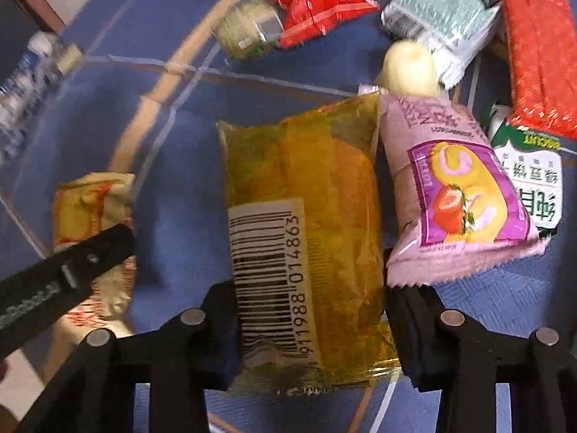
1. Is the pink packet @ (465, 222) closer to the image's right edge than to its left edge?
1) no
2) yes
2) yes
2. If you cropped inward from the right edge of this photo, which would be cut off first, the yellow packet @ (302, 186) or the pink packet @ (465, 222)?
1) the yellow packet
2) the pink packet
2) the pink packet
